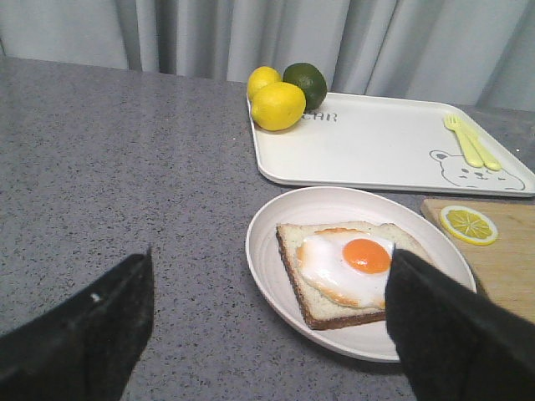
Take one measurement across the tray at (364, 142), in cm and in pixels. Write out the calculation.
True size: about 37.6 cm
Edge pixels: (252, 135), (505, 149)
Apparent size = sqrt((505 - 252)^2 + (149 - 135)^2) = 253 px
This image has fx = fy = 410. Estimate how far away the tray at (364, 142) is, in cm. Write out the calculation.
Depth = focal length * true size / apparent size = 410 * 37.6 / 253 = 60.9 cm
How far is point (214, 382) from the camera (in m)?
0.275
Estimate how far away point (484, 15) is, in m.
0.718
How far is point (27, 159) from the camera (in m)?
0.444
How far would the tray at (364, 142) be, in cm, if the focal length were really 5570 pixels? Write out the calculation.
Depth = focal length * true size / apparent size = 5570 * 37.6 / 253 = 827.8 cm
